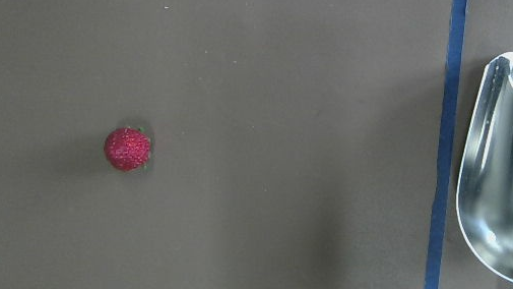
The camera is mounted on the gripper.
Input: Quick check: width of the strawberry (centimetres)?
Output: About 3.1 centimeters
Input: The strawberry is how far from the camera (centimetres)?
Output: About 33.4 centimeters
